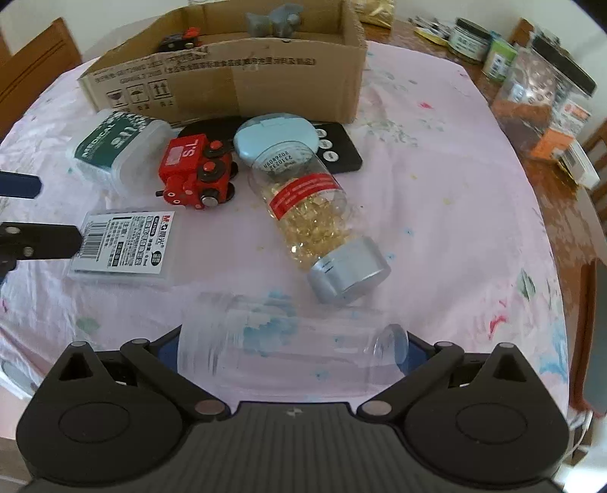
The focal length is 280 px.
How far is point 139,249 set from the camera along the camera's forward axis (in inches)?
6.25

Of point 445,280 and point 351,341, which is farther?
point 445,280

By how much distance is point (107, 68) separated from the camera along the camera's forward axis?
155 millimetres

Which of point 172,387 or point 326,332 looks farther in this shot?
point 326,332

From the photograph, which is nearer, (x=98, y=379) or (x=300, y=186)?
(x=98, y=379)

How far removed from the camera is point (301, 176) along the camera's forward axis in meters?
0.141

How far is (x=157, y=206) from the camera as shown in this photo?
0.185 metres

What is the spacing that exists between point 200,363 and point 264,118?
162 mm

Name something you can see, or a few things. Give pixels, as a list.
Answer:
- clear bottle (288,341)

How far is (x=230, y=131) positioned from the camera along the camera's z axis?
0.205 m

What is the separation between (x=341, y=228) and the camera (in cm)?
13.1

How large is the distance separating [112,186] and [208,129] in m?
0.089

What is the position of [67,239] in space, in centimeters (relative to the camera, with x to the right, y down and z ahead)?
(-11.7, -1.1, 11.1)

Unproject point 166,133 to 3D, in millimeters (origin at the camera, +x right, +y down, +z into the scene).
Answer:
(-96, -95, 182)

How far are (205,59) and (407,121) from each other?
0.189 meters

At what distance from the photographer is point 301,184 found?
0.454 feet

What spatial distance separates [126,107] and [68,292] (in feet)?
0.553

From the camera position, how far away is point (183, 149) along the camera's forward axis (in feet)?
0.566
